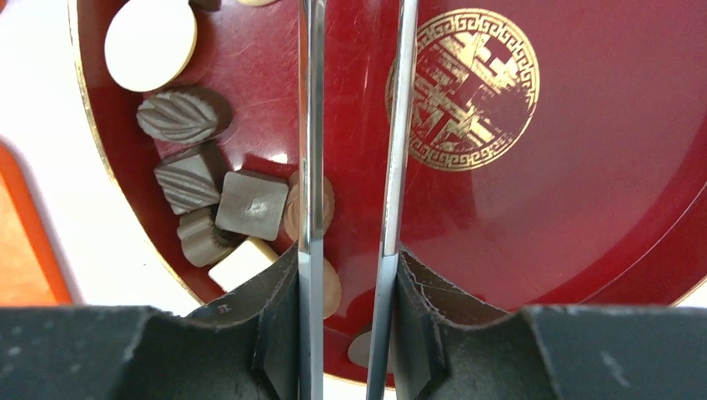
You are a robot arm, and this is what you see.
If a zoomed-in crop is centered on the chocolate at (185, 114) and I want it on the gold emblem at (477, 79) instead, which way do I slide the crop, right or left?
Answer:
right
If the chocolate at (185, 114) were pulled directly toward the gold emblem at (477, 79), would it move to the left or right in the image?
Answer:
right
